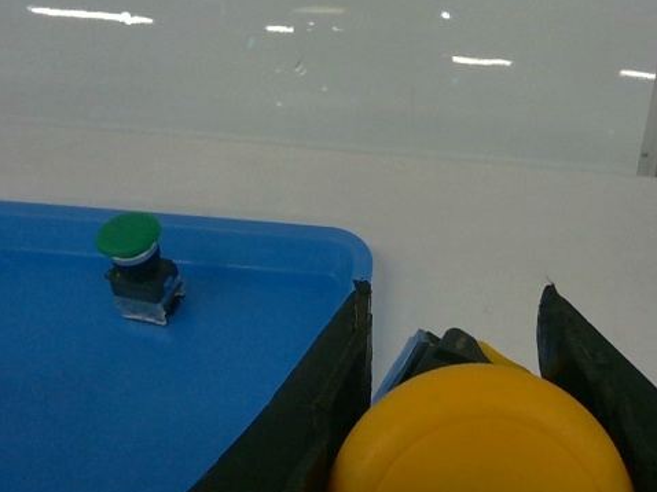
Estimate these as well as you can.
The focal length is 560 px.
<question>If the camera pans right, does the yellow round-capped push-button seen at <466, 432> leave the frame earlier or later than whatever is at the centre right now?
[A] later
[B] earlier</question>
<answer>A</answer>
<question>When shrinking the frame from the left edge only, which survives the crop longest, the green button seen at <127, 234> or the yellow round-capped push-button seen at <466, 432>?
[A] the yellow round-capped push-button
[B] the green button</question>
<answer>A</answer>
<question>Does the green button seen at <127, 234> miss out on being the more distant of it and the yellow round-capped push-button seen at <466, 432> from the lens?
[A] no
[B] yes</question>
<answer>A</answer>
<question>Would turning the camera to the right make the blue tray seen at <84, 401> drift toward the edge of the frame?
[A] no
[B] yes</question>
<answer>B</answer>
